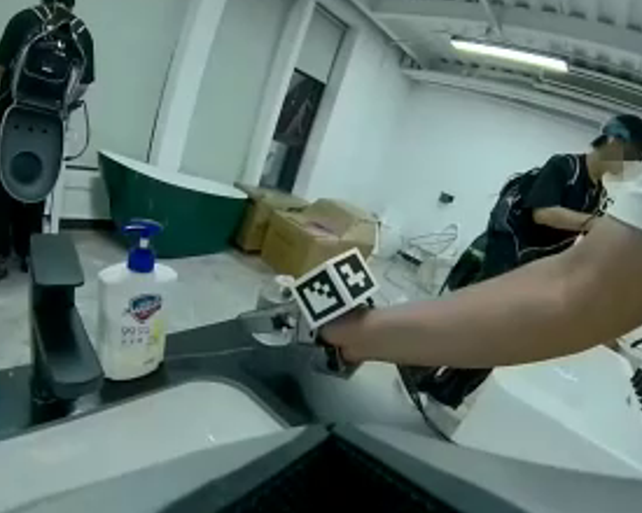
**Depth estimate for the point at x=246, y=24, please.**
It's roughly 292.2 cm from the lens.

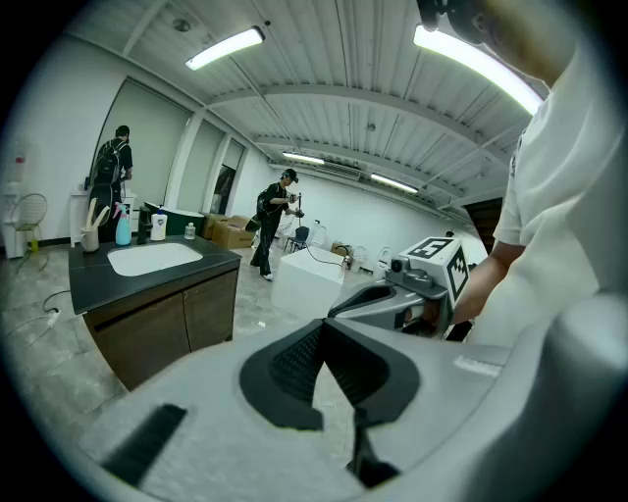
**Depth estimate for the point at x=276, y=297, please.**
It's roughly 176.6 cm from the lens.

